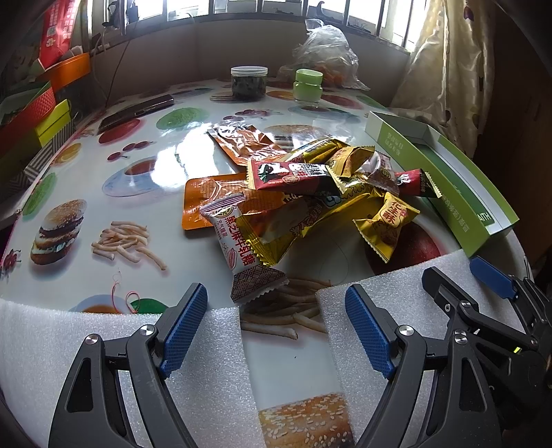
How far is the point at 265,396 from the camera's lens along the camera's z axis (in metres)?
0.09

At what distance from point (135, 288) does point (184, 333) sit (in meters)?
0.06

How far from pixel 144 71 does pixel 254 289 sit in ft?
2.23

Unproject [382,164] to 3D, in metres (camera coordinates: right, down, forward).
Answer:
(0.110, -0.068, 0.187)

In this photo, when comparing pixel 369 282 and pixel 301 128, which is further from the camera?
pixel 301 128

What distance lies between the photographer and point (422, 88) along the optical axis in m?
0.51

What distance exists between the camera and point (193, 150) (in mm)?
213

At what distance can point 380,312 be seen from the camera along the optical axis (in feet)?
0.27

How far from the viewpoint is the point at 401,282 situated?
0.12 m

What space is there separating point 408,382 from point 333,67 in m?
0.60

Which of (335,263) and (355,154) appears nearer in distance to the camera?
(335,263)

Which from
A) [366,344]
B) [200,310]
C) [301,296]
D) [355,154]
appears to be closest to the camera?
[366,344]

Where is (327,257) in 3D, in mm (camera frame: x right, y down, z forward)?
(37, 18, 142)

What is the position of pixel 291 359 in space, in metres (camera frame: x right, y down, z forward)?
(0.009, 0.070, 0.100)

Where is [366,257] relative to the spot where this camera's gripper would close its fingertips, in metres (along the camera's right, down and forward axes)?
(0.068, -0.016, 0.013)

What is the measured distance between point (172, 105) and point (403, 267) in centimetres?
43.5

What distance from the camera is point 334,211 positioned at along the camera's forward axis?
0.466 feet

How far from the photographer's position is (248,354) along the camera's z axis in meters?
0.10

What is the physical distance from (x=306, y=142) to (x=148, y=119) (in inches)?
10.70

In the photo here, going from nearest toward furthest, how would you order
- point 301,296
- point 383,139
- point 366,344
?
point 366,344 → point 301,296 → point 383,139

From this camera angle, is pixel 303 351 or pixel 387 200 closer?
pixel 303 351

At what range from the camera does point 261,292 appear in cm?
11.5

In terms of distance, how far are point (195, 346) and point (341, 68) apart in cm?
60.1

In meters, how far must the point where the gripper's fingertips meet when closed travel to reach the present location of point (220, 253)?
0.04

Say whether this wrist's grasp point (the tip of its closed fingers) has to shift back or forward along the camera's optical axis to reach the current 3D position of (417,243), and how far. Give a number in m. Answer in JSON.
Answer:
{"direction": "forward", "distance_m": 0.024}

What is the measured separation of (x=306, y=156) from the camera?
171 millimetres

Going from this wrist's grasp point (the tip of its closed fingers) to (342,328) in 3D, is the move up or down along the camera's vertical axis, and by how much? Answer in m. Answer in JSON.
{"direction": "down", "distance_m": 0.022}
